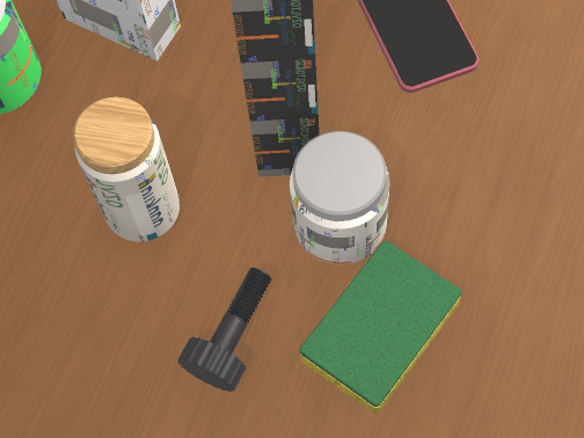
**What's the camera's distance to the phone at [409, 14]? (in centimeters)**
The depth is 99.2 cm.

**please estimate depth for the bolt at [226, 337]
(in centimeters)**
About 85.2 cm from the camera.

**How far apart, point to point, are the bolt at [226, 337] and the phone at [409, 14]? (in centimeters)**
Somewhere around 33.7 cm.

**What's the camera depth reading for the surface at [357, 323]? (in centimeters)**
That's 85.8 cm.

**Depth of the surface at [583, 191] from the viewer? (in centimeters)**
That's 92.4 cm.

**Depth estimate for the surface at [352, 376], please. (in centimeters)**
It's 84.2 cm away.

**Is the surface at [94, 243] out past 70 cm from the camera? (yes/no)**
Yes.

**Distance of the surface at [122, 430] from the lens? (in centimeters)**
The depth is 86.0 cm.

